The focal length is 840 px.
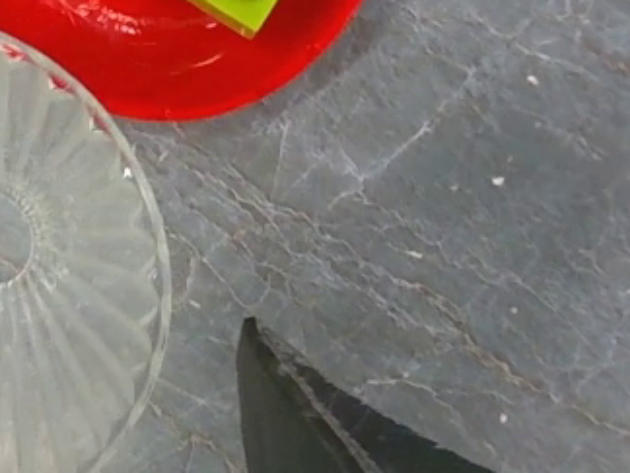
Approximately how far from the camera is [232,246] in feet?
0.730

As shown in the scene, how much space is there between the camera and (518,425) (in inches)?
9.46

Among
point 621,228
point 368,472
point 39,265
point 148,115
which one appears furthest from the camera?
point 621,228

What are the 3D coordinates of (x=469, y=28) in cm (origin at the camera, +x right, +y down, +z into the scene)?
(3.6, -5.1, 22.3)

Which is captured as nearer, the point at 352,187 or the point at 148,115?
the point at 148,115

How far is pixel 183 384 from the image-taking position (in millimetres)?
226

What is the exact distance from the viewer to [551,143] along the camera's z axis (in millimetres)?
230

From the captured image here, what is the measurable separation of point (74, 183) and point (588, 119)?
0.130 m

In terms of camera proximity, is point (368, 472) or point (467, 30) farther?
point (467, 30)

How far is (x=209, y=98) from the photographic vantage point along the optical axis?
189 millimetres

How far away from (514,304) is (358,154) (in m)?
0.056

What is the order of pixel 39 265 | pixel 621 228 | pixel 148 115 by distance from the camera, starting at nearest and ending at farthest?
pixel 148 115, pixel 39 265, pixel 621 228

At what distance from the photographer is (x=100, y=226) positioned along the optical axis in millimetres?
213

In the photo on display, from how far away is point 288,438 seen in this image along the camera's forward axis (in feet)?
0.372

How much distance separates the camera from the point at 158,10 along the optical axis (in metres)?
0.185

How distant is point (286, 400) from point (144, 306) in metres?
0.111

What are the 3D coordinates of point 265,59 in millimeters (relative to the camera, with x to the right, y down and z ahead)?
(-12, -39, 190)

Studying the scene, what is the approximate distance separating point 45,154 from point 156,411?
0.250 feet

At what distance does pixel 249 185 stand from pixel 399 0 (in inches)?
2.30

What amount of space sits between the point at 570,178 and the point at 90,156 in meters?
0.121

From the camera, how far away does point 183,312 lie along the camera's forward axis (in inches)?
8.79

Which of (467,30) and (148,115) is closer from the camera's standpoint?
(148,115)

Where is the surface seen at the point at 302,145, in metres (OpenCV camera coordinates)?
(-0.004, -0.023, 0.221)
